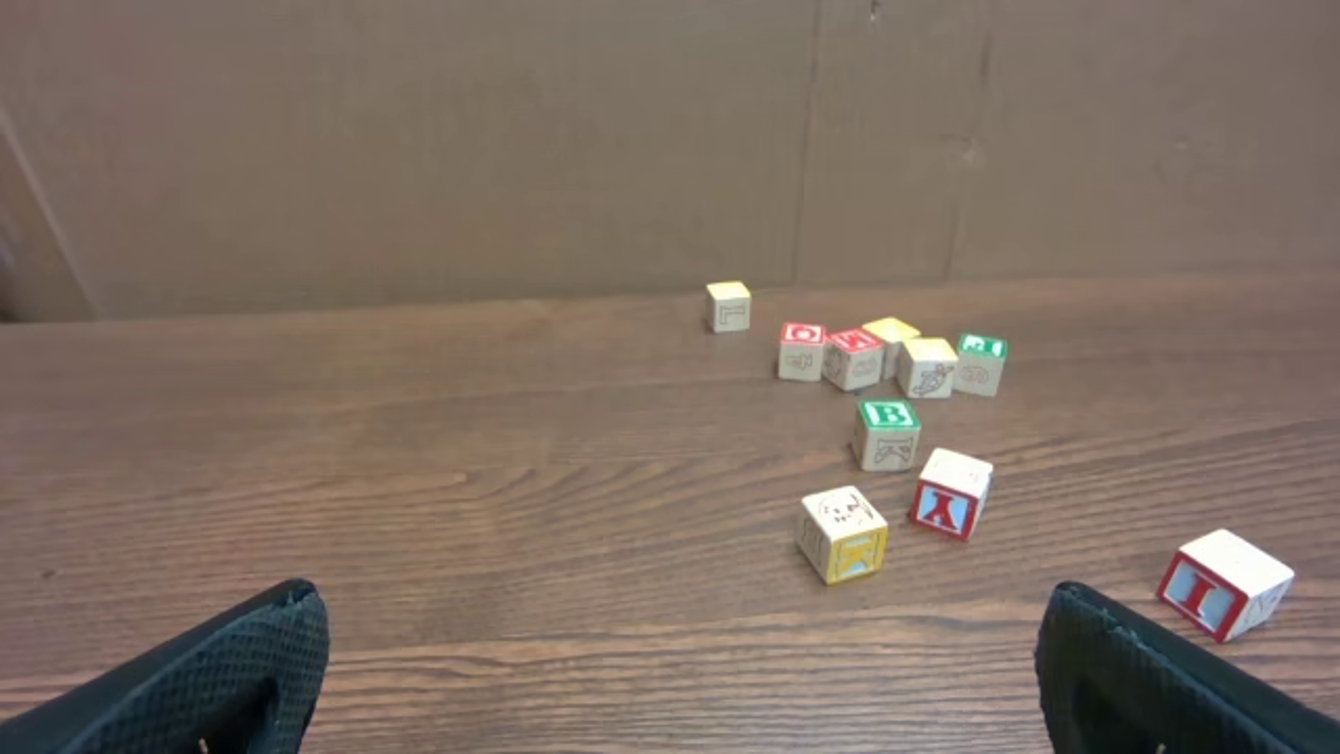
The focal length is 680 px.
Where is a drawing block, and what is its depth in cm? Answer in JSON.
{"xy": [1225, 583], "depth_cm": 27.6}
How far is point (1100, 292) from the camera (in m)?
0.592
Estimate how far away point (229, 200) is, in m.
0.558
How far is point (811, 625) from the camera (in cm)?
29.6
